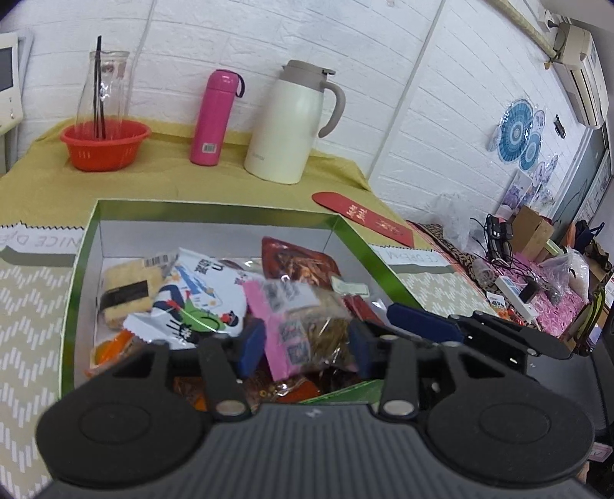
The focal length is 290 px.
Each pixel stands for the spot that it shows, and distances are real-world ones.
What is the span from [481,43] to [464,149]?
1.337 ft

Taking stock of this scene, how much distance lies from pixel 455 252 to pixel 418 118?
16.96 inches

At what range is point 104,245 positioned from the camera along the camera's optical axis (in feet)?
0.744

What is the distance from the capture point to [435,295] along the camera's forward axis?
16.23 inches

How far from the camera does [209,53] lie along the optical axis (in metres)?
0.446

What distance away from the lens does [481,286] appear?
741 millimetres

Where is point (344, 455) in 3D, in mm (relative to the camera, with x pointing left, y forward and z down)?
(-5, 45, 38)

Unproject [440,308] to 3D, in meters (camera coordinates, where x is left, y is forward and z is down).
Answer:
(-0.182, 0.386, 0.079)

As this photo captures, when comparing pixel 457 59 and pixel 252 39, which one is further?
pixel 457 59

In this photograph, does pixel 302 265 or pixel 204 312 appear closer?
pixel 204 312

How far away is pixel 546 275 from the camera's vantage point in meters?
0.989

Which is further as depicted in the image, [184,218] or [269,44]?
[269,44]

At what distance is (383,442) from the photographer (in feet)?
0.157

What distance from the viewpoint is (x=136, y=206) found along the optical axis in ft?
0.733

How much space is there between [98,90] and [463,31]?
0.944m

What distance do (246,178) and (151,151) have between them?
213 millimetres

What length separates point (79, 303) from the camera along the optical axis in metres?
0.139

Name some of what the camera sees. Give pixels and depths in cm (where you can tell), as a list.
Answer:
- clear snack bag [307, 326]
- open green box [347, 234]: 33.5 cm
- dark red pouch [299, 264]: 26.5 cm
- mustard-yellow cloth [161, 180]: 41.2 cm
